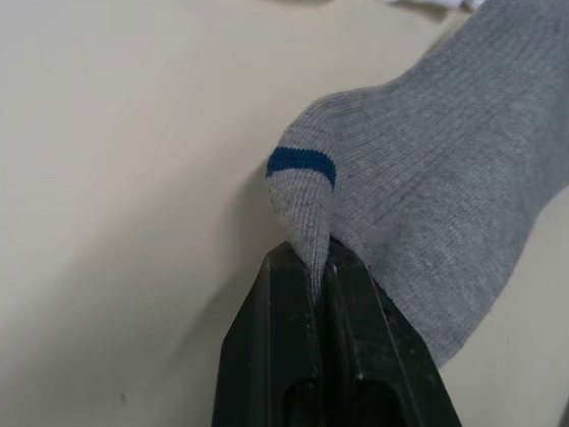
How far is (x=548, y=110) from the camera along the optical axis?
13.3cm

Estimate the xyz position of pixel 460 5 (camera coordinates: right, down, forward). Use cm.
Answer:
(10.2, -12.1, 23.5)

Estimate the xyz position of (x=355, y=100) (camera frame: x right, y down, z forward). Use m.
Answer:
(0.020, -0.031, 0.112)

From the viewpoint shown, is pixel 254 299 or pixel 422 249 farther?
pixel 422 249

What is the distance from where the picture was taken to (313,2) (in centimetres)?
20.9

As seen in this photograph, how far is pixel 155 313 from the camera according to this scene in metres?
0.111

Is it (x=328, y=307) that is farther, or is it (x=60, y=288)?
(x=60, y=288)

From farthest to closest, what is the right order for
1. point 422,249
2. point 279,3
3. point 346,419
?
point 279,3 → point 422,249 → point 346,419

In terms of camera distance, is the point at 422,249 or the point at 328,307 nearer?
the point at 328,307

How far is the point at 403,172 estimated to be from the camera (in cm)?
11.0

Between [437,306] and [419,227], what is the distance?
1.9 cm

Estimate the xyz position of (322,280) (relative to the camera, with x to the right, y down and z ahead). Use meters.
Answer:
(0.007, 0.012, 0.074)

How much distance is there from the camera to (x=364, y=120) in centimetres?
11.2

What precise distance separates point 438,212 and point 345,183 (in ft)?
0.081

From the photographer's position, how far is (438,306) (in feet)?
0.299

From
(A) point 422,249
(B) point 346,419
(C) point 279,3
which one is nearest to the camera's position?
(B) point 346,419

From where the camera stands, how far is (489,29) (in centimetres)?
14.0

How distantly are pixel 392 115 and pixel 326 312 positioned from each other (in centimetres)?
7.1

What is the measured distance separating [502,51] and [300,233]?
11.0 cm

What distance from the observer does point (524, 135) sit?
0.125m

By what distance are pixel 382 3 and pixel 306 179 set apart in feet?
0.591

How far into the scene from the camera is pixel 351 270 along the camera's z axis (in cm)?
7.2

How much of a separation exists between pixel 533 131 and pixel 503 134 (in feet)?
0.039
